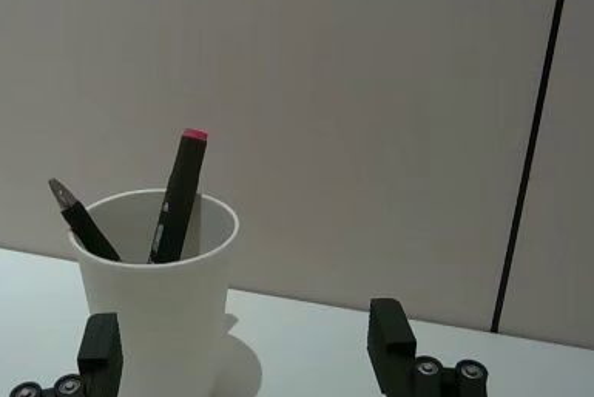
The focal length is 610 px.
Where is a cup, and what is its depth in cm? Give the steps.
Location: (168, 306)
Edge pixels: (87, 300), (222, 318)
Size in pixels = sqrt((222 - 87)^2 + (318 - 300)^2) = 136 px
Actual size ≈ 7.0 cm
Distance from the camera = focal length * actual size / size in pixels = 610 * 7.0 / 136 = 31.4 cm
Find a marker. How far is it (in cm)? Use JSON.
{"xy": [182, 183], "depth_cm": 34.4}
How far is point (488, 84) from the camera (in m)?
0.358
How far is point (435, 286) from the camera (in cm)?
41.8
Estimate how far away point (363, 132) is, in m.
0.391
